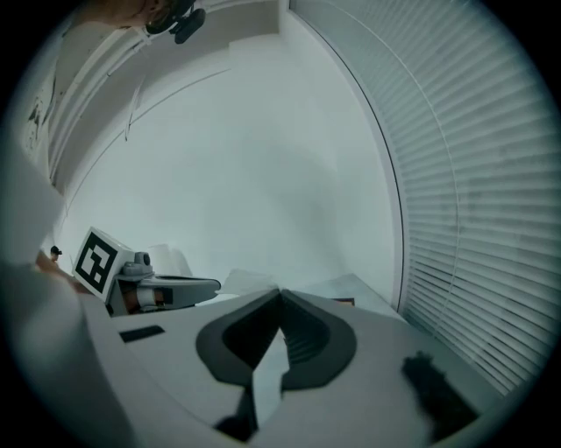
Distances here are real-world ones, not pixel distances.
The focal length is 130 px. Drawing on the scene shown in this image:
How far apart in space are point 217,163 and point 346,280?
83.3 cm

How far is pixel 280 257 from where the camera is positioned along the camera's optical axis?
0.60 m

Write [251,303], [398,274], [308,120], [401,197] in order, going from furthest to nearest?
[308,120]
[398,274]
[401,197]
[251,303]

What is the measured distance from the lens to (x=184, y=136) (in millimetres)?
560

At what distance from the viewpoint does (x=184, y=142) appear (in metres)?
0.56

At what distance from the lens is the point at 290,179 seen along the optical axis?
57.9 cm

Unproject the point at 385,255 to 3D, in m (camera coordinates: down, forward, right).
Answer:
(0.111, 0.368, 0.346)

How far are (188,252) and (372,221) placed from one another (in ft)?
2.75

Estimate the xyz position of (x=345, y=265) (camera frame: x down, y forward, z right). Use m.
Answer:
(0.214, 0.603, 0.320)

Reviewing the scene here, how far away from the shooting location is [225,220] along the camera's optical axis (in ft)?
1.93

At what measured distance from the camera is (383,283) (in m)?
0.38

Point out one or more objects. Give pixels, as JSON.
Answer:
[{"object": "tissue", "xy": [247, 283]}]

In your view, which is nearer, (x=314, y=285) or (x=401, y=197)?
(x=401, y=197)

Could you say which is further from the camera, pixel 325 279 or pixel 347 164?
pixel 325 279

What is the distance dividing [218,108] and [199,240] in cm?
72.0

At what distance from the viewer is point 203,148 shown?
56.5 centimetres

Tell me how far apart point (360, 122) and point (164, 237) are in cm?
102.6

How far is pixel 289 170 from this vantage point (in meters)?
0.58
